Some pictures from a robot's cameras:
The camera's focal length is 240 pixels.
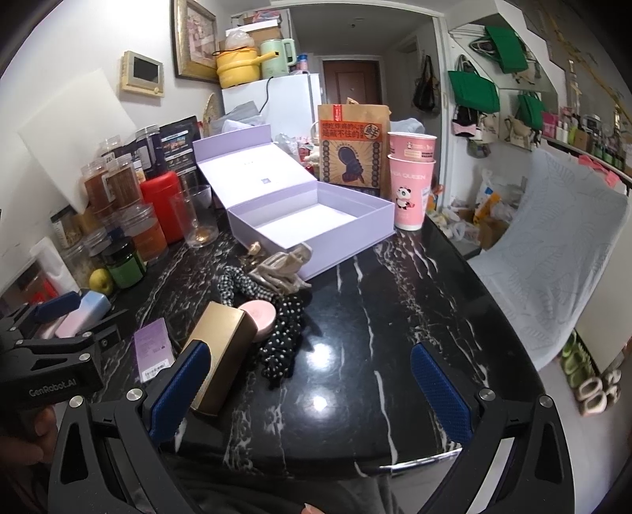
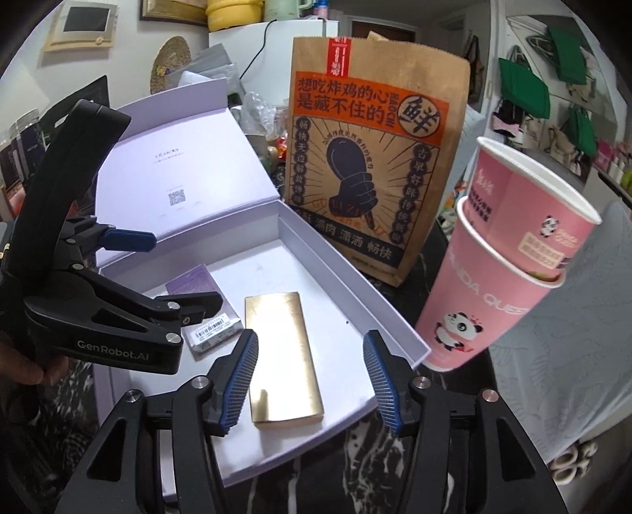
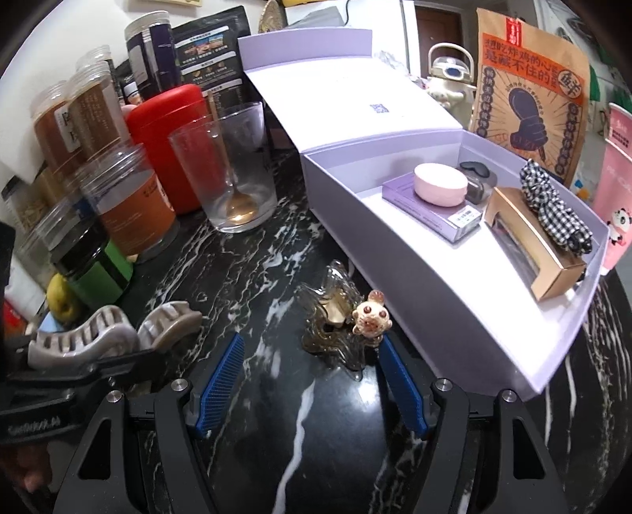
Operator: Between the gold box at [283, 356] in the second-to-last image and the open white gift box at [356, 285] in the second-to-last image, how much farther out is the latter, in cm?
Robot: 4.1 cm.
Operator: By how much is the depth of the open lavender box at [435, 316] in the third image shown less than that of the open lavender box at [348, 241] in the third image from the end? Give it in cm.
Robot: 25.3 cm.
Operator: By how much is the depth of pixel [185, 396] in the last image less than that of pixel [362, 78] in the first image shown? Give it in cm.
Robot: 287.1 cm.
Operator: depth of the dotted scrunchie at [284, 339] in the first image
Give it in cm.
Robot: 22.7 cm.
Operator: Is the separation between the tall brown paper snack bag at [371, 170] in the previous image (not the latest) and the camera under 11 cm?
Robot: No.
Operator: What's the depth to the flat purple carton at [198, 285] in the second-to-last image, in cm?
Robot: 22.3 cm.
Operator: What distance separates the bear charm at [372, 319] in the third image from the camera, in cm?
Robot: 11.0 cm.
